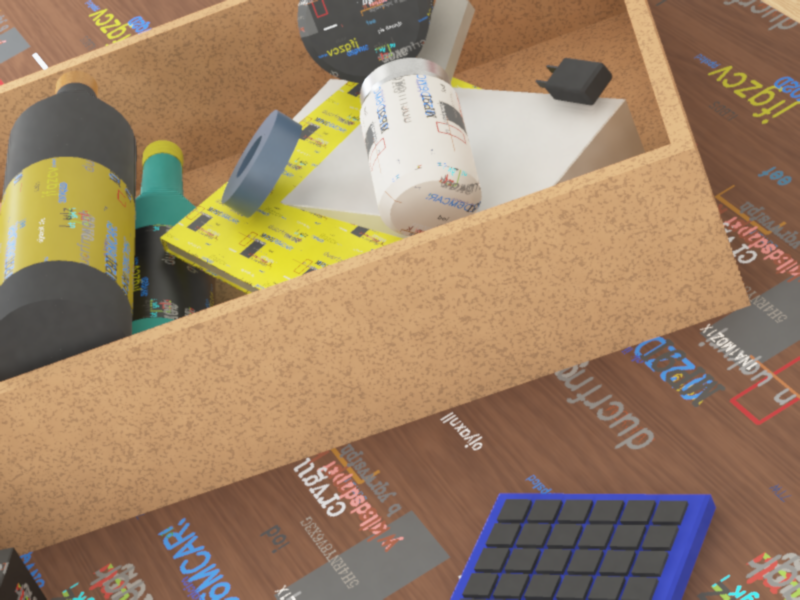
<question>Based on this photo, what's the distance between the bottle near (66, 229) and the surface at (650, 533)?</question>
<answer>0.4 m</answer>
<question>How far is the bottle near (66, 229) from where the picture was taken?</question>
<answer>1.4 m</answer>
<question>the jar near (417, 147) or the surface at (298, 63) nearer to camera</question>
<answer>the jar near (417, 147)</answer>
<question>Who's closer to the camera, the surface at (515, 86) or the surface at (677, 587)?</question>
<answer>the surface at (677, 587)</answer>
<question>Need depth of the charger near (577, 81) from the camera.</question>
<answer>1.5 m</answer>
